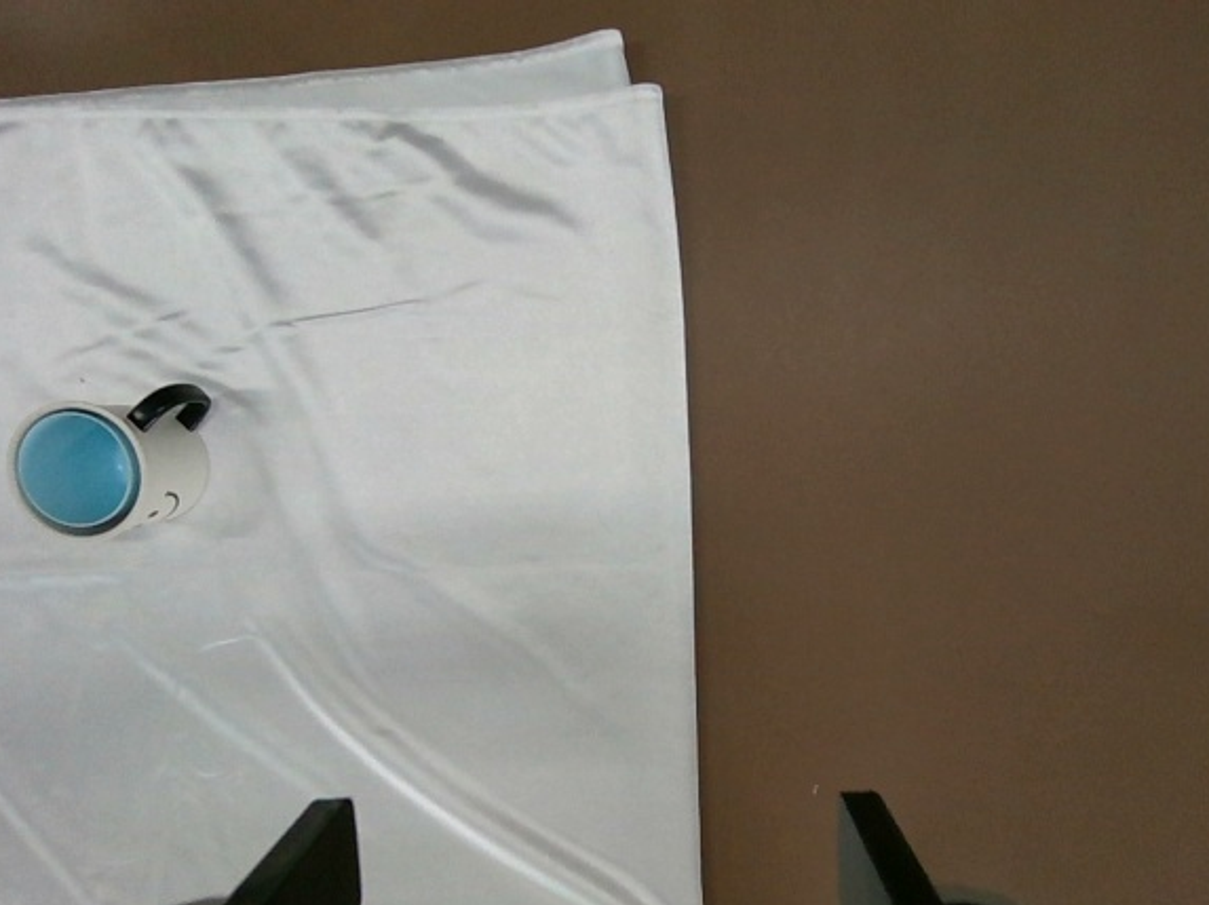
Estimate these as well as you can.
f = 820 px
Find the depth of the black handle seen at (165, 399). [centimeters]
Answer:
57 centimeters.
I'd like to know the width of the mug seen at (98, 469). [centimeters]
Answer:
8 centimeters.
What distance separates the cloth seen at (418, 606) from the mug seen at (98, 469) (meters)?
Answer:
0.23 meters.
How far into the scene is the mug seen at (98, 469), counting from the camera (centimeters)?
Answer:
54 centimeters.
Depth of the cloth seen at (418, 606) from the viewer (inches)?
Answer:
25 inches.
